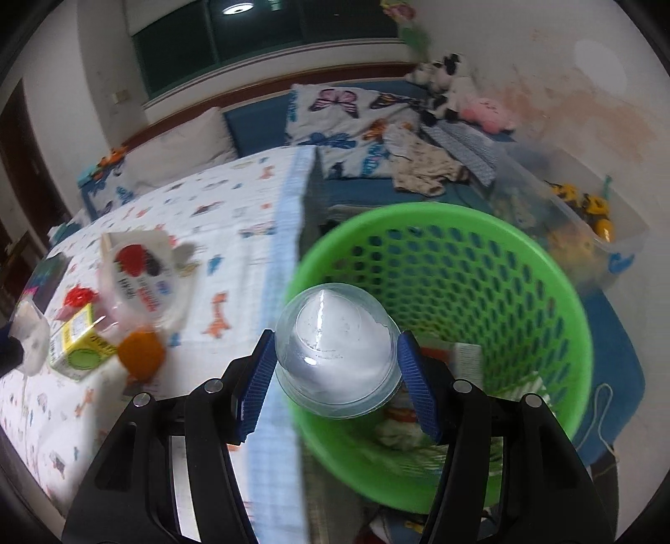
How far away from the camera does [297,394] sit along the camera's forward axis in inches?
4.22

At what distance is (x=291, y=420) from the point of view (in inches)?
5.62

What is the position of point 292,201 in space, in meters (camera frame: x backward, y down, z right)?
(-0.323, -0.089, -0.058)

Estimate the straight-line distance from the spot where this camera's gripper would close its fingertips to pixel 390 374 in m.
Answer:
0.03

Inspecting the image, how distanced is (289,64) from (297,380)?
1941mm

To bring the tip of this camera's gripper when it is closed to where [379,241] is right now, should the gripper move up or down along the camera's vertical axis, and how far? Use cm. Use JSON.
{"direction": "up", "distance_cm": 6.5}

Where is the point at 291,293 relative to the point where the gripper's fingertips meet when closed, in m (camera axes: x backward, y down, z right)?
(-0.063, -0.019, -0.036)

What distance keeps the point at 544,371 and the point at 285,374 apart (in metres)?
0.24

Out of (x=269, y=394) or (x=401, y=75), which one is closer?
(x=269, y=394)

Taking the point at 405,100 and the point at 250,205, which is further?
the point at 405,100

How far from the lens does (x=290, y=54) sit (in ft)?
4.24

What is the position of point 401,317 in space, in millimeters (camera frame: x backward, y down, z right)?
(-368, 70, 95)

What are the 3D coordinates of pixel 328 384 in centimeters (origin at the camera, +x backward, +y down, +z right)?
(-10.3, 4.9, -0.4)

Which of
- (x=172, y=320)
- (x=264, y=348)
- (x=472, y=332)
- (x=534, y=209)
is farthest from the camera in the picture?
(x=534, y=209)

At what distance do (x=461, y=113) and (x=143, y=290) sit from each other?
1.12 metres

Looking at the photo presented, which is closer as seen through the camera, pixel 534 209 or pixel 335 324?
pixel 335 324

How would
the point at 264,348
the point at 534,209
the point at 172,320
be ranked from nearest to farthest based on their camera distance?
the point at 264,348
the point at 172,320
the point at 534,209

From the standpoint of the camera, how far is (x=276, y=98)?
3.194 ft

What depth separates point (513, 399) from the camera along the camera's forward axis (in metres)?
0.20

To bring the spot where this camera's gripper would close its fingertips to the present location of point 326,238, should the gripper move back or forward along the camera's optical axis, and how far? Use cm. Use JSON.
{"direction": "forward", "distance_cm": 9.7}

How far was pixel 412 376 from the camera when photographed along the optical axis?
0.297ft

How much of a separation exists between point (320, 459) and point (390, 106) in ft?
3.86

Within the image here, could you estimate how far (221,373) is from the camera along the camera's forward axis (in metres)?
0.17

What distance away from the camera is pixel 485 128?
750 millimetres

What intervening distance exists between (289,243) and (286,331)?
0.17 meters

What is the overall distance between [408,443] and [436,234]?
10.07 inches

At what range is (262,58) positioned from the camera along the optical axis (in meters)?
1.28
